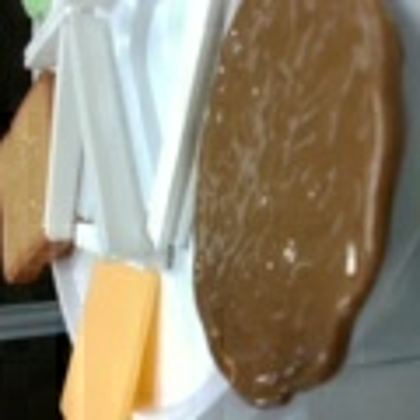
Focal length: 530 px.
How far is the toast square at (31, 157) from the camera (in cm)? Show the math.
Physical span ≈ 8.8 cm
Endpoints: (28, 93), (37, 275)
Span in pixels = √((37 − 28)² + (275 − 93)²) = 182 px
Distance from the camera = focal length × physical span ÷ span in pixels = 530 × 8.8 ÷ 182 = 25.6 cm
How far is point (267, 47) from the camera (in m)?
0.087
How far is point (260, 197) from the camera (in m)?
0.084
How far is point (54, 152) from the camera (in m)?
0.196
